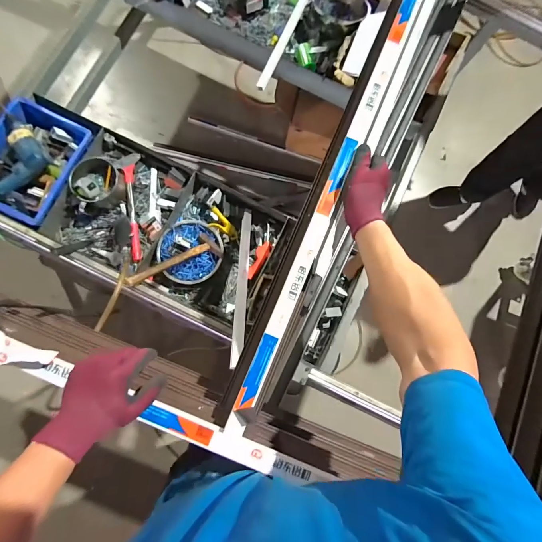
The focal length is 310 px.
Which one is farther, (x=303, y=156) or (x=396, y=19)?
(x=303, y=156)

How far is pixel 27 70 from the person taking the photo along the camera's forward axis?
65.12 inches

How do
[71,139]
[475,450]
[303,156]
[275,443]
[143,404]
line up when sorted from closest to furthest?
[475,450] → [143,404] → [275,443] → [71,139] → [303,156]

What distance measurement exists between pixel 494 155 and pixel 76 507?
2.319m

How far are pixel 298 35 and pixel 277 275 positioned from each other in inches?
41.97

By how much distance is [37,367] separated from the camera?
0.471m

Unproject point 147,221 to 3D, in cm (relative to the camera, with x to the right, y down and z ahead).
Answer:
(-40.6, -16.3, 103.2)

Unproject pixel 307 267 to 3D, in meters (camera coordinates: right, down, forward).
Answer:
(0.062, -0.006, 0.528)

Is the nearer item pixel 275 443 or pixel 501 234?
pixel 275 443

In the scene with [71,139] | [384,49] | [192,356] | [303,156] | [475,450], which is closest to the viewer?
[475,450]

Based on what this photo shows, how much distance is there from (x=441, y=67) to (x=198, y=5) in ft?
2.925

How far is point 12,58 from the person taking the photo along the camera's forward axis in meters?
1.577

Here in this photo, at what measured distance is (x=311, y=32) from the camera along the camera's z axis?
3.853 feet

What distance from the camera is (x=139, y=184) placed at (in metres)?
1.058

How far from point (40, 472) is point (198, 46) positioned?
6.693 ft

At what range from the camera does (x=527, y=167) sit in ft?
4.418

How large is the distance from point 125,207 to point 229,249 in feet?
1.201

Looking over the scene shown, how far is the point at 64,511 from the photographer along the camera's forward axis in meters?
1.280

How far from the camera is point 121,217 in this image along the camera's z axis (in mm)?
993

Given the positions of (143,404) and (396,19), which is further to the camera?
(396,19)

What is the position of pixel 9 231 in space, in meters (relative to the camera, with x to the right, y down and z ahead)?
(-0.677, -0.103, 0.811)

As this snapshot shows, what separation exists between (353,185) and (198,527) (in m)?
0.494

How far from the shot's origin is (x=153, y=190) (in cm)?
106.2
